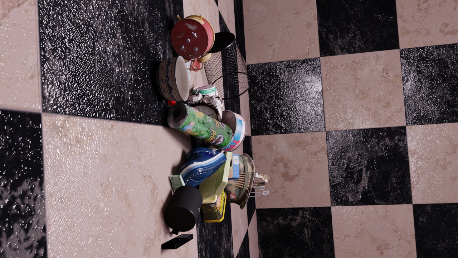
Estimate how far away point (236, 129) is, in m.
1.034
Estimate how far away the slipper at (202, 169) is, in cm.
97.9
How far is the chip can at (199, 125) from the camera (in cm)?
92.2
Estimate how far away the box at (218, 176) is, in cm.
110.8
